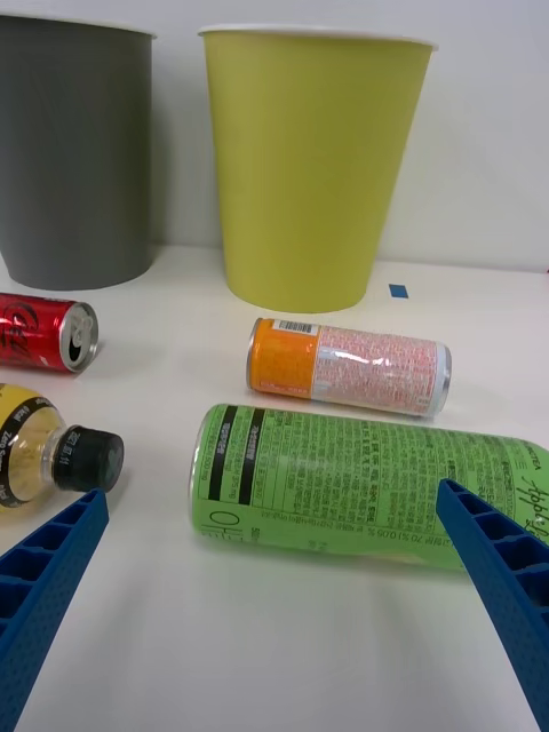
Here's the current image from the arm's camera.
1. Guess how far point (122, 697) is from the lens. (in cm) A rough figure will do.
17
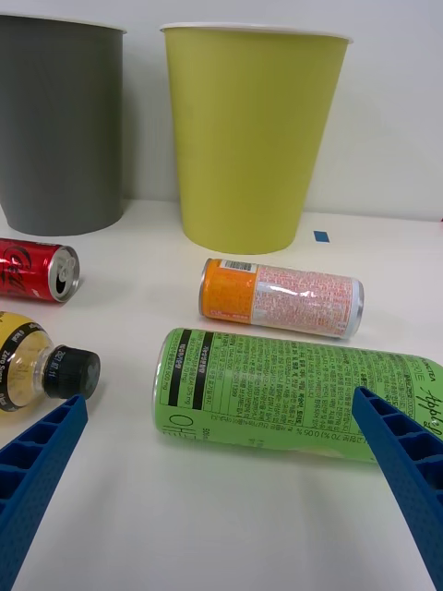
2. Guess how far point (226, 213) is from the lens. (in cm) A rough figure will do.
42
